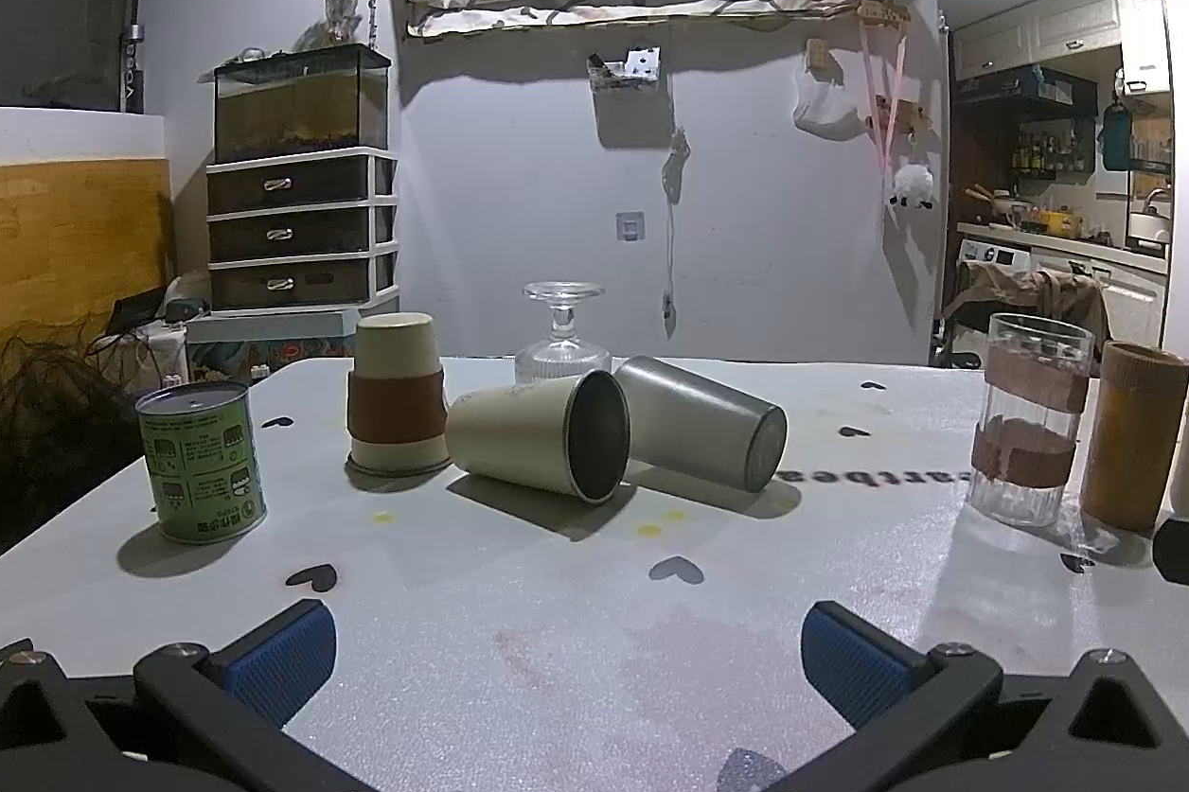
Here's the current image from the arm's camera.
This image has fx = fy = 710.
What's the actual width across the beige cup at (557, 436) (mm)? Return JSON. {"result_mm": 65}
At what distance from the camera does the beige cup at (557, 436) appear (mm)? Return JSON. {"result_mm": 403}
Estimate the distance from the camera to the tall brown tumbler. Answer in mm. Return JSON. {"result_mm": 352}
Report the depth value at the green can. Answer in mm. Return JSON. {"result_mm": 363}
